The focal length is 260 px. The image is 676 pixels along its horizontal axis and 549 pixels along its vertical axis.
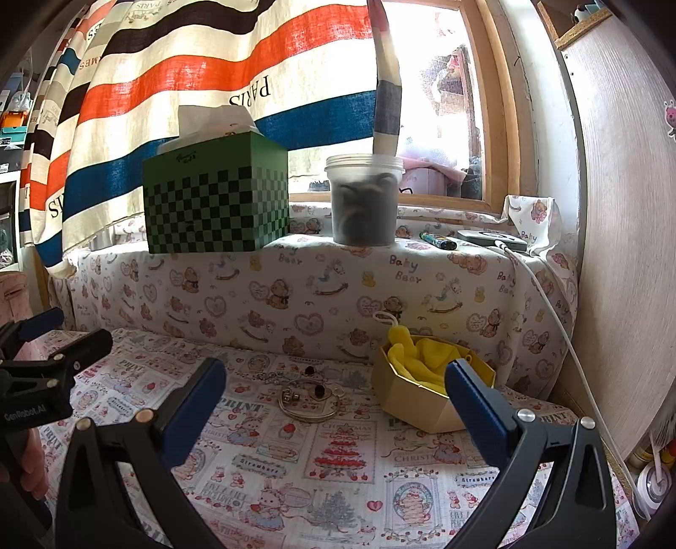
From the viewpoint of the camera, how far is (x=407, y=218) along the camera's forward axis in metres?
0.36

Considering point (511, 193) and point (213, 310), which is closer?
point (213, 310)

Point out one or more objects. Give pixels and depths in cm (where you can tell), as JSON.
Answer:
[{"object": "tissue box", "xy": [211, 211], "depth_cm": 25.8}, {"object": "tablecloth", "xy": [338, 460], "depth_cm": 17.1}, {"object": "yellow cloth", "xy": [423, 354], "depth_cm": 26.6}, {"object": "small box", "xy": [422, 405], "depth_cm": 18.8}, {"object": "curtain", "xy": [169, 84]}, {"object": "ledge", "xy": [303, 292], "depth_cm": 29.9}]

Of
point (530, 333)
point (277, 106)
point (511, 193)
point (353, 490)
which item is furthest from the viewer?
point (511, 193)

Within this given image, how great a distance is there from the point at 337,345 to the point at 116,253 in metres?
0.40

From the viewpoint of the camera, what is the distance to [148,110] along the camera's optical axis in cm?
23.9

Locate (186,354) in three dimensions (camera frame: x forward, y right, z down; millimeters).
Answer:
(304, -204, 96)

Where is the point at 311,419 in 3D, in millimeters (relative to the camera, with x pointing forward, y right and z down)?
(217, -23, 125)

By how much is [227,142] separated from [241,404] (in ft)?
0.90

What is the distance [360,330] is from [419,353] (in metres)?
0.07

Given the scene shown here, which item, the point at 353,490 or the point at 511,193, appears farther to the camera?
the point at 511,193

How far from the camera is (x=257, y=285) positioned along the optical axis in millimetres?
303

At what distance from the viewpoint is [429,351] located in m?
0.27

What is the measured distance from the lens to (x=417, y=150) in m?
0.41

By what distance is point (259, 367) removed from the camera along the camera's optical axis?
11.81 inches

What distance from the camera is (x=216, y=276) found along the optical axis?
12.17 inches

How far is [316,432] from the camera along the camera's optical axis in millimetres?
204

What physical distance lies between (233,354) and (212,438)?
14.6 cm
